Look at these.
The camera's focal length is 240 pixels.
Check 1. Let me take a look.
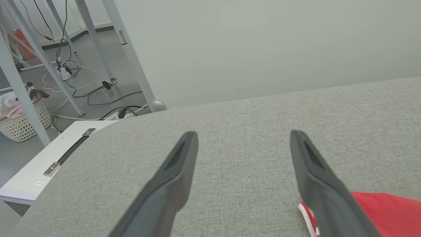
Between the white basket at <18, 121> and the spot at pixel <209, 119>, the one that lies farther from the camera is the white basket at <18, 121>.
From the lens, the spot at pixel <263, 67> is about 60.9 cm away.
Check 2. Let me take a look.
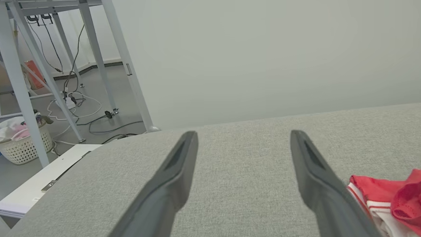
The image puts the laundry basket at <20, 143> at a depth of 123.1 cm.
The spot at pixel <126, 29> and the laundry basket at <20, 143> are 98.8 cm apart.
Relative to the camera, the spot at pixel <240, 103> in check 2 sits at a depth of 70.6 cm.
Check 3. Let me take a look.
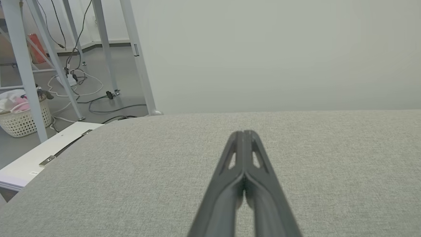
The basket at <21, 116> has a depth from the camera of 122.4 cm.
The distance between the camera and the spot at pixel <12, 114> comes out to 121.2 cm.
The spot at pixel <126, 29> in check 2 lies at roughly 65.9 cm from the camera.
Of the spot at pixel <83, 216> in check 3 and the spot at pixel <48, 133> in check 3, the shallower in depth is the spot at pixel <83, 216> in check 3.
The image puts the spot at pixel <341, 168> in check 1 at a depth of 24.3 cm.
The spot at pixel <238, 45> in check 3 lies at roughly 63.0 cm from the camera.
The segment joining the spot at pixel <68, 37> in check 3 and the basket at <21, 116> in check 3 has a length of 159.9 cm.
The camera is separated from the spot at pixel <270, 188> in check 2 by 28.7 cm.
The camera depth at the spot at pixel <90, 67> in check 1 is 200.6 cm.
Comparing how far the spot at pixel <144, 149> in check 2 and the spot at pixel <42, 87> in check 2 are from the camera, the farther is the spot at pixel <42, 87> in check 2.
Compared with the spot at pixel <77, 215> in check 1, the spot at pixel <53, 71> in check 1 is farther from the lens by 93.2 cm.
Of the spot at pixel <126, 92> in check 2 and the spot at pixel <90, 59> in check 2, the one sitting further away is the spot at pixel <90, 59> in check 2.
